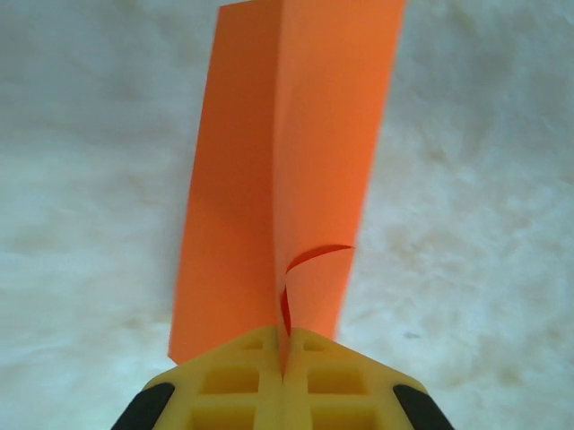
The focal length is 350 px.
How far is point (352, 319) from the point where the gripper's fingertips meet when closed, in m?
0.189

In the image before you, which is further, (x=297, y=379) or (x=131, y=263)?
(x=131, y=263)

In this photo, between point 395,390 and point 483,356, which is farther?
point 483,356

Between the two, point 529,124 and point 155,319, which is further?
point 529,124

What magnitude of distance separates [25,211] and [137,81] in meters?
0.103

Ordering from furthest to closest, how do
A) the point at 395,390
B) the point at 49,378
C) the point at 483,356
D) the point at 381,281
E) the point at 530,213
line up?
the point at 530,213 → the point at 483,356 → the point at 381,281 → the point at 49,378 → the point at 395,390

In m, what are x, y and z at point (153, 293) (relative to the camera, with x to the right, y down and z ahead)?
(-0.080, 0.048, 0.222)

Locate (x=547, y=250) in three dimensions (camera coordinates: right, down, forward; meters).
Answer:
(0.263, 0.032, 0.344)

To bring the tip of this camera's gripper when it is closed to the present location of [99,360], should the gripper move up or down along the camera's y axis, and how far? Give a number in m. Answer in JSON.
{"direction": "down", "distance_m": 0.052}

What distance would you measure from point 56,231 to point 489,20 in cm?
40.1

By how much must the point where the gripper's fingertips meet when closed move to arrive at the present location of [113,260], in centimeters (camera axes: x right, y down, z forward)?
(-10.4, -0.8, 12.1)

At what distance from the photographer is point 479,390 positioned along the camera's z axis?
12.15 inches

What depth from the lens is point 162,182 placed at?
22.6 cm

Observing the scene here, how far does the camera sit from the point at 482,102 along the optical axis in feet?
1.057

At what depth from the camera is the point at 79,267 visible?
20.9 cm

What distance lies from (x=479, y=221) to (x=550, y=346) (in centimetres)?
15.0

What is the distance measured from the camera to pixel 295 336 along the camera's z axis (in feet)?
0.277

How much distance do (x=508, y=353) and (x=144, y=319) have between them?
318 mm

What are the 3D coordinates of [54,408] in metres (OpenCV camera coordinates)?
(-0.131, 0.111, 0.202)

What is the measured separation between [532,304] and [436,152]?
0.586ft

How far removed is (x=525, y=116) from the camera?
340 millimetres

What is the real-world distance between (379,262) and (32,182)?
0.241 meters

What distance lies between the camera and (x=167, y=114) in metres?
0.229

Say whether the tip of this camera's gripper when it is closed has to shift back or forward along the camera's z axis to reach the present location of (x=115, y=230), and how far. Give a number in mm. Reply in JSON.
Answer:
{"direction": "forward", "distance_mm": 122}

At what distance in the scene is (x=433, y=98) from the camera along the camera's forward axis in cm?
30.3

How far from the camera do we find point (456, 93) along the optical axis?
31.2 cm

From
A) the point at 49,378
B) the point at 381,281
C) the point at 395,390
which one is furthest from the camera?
the point at 381,281
